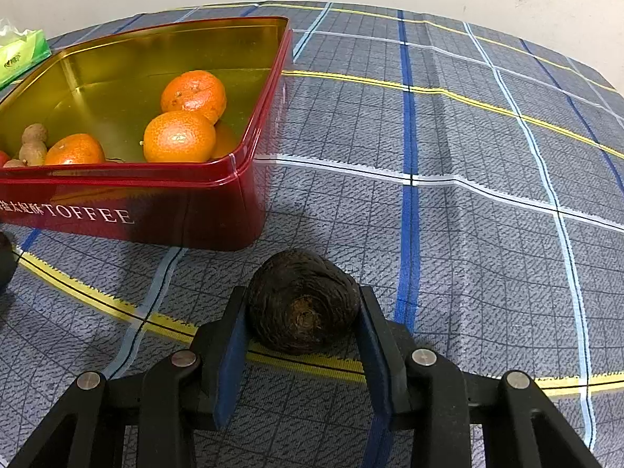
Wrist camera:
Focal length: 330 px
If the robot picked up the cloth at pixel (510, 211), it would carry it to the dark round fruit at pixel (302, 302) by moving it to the left in the frame.
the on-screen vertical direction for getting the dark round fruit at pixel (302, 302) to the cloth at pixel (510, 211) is up
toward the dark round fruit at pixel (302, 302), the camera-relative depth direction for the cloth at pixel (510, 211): closer
